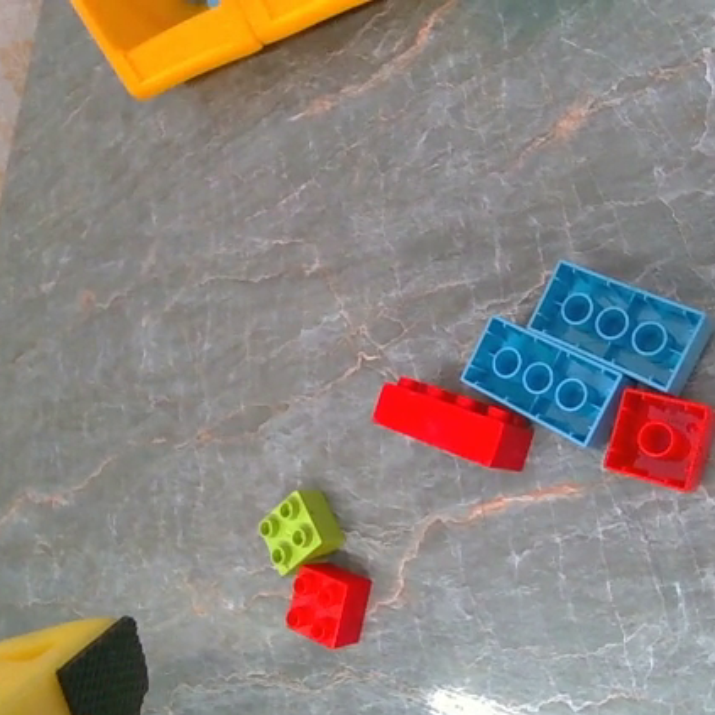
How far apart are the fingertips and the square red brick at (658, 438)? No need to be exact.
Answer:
~7 inches
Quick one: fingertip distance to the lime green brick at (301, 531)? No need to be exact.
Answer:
~9 inches
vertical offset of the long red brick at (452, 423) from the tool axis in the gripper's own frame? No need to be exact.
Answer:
2 inches down
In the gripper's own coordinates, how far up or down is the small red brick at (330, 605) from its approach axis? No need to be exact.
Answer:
6 inches down
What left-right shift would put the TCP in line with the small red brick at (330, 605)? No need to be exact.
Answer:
2 inches to the left
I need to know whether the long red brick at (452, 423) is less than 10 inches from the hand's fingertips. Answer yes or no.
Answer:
Yes
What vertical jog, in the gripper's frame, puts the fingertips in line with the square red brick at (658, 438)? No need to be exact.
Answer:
2 inches down
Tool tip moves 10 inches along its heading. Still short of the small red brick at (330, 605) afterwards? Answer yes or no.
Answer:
No
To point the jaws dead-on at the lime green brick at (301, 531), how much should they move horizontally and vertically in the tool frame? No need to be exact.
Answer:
3 inches to the left; 5 inches down
